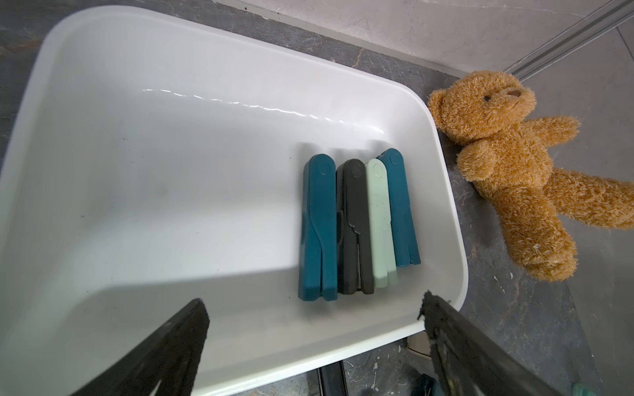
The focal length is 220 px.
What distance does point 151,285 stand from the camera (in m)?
0.180

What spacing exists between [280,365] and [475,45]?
607 millimetres

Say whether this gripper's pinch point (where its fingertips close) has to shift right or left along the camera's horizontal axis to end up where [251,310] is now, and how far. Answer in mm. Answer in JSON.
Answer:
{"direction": "left", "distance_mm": 60}

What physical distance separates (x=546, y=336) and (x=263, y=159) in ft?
1.730

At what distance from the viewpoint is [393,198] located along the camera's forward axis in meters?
0.271

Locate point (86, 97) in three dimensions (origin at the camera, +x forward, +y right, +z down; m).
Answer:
(0.167, -0.174, -0.065)

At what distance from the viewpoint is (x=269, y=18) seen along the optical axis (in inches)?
12.06

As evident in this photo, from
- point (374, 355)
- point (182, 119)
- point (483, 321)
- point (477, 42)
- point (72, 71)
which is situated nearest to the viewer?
point (72, 71)

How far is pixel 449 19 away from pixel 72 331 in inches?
23.68

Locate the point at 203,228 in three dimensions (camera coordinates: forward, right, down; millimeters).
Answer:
(204, -104, 34)

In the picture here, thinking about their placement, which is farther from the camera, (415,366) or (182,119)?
(415,366)

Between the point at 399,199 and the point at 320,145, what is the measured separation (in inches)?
4.58

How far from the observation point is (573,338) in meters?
0.397

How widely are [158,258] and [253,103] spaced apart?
167 millimetres

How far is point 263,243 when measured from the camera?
0.730 feet

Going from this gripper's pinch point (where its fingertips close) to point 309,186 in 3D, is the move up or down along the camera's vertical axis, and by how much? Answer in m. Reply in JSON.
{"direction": "up", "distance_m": 0.054}

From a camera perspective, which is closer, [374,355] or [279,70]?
[279,70]

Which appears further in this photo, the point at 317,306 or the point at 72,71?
the point at 317,306

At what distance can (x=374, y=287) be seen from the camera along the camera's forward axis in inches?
9.20

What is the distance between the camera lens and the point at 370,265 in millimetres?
235

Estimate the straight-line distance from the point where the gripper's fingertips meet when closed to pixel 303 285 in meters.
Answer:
0.120

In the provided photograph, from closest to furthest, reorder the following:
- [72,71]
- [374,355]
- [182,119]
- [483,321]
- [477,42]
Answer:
[72,71]
[182,119]
[374,355]
[483,321]
[477,42]

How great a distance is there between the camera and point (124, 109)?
202mm

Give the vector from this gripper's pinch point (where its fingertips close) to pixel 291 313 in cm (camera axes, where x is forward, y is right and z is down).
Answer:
(12.1, -2.5, 6.3)

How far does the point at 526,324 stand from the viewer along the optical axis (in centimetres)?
35.6

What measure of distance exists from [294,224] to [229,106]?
136 mm

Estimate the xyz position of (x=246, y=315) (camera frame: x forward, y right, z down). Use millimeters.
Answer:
(201, -64, 107)
